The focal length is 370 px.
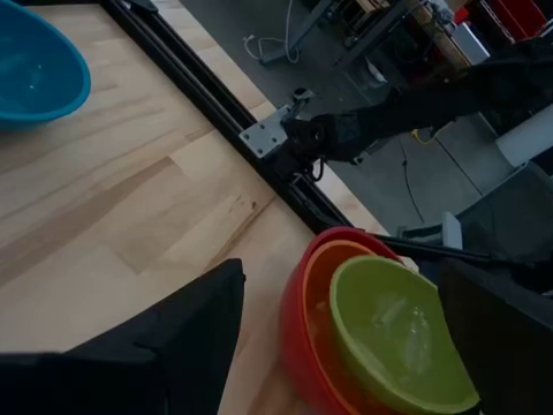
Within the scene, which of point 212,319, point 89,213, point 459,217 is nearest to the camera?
point 212,319

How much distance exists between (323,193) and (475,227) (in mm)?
1096

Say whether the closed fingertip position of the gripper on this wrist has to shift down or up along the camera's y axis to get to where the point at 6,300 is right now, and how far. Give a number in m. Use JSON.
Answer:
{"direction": "down", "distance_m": 0.055}

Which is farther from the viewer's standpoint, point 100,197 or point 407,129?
point 407,129

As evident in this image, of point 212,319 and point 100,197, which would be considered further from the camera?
point 100,197

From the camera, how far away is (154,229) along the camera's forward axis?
43.9 cm

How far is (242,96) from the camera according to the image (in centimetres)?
68.6

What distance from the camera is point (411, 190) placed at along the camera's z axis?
3.155 meters

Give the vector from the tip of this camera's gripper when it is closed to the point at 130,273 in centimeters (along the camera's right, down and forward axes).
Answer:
(-16.8, 4.8, 28.7)

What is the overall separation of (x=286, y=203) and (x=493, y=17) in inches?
136.56

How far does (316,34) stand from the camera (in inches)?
136.90

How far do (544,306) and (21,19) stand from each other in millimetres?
493

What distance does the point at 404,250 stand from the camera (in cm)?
56.1

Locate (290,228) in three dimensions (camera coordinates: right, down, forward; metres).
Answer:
(0.024, 0.033, 0.584)

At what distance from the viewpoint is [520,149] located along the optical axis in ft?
15.399

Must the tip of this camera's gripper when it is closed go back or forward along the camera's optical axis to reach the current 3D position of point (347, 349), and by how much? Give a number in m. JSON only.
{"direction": "forward", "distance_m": 0.243}

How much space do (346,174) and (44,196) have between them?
2.312m

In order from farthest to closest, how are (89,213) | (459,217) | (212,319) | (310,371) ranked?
(459,217) > (89,213) > (310,371) > (212,319)

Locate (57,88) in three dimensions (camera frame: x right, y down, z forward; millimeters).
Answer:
(-222, -122, 403)

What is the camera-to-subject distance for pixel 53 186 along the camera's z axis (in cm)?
39.5

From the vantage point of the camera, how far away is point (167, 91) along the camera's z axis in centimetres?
57.5

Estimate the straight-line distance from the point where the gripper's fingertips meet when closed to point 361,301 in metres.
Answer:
0.378

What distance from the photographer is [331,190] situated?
27.90 inches

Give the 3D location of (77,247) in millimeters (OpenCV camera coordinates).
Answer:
(-190, 38, 378)

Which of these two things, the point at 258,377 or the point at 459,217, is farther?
the point at 459,217

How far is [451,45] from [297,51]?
51.05 inches

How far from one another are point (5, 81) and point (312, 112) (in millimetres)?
2349
